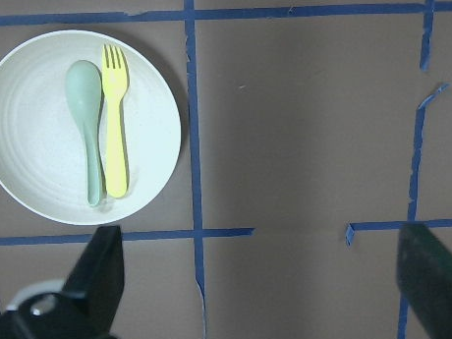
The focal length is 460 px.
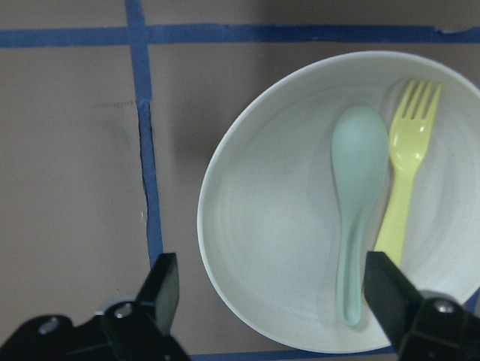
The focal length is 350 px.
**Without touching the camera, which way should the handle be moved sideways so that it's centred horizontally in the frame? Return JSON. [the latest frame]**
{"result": "left"}

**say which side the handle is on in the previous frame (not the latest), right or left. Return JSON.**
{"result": "left"}

